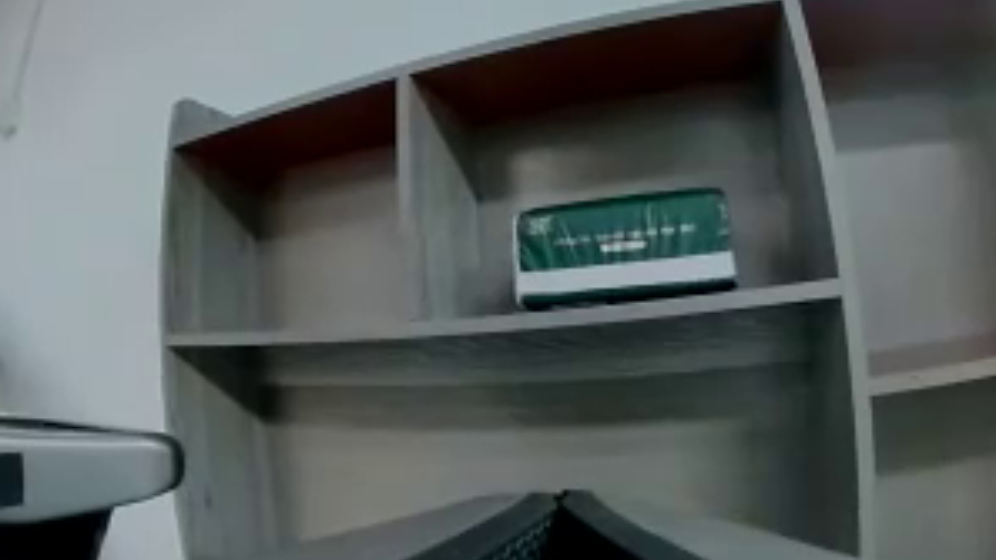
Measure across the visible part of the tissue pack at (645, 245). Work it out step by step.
True span: about 16.0 cm
Opposite edges: (514, 260), (730, 236)
Apparent span = sqrt((730 - 514)^2 + (260 - 236)^2) = 217 px
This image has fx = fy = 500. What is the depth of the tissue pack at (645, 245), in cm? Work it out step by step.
Distance from the camera = focal length * true span / apparent span = 500 * 16.0 / 217 = 36.9 cm
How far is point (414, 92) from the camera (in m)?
0.400
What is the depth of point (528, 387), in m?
0.469
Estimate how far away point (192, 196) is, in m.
0.486
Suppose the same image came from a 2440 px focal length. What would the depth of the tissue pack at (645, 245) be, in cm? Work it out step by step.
Distance from the camera = focal length * true span / apparent span = 2440 * 16.0 / 217 = 179.9 cm
